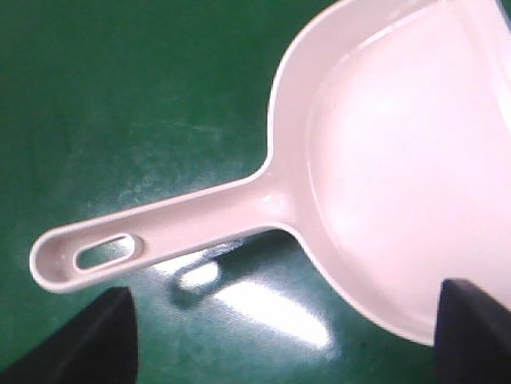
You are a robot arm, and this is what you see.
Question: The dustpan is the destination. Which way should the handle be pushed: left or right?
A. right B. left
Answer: A

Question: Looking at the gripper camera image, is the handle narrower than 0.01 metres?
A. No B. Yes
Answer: A

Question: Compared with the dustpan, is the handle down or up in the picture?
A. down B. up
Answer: A

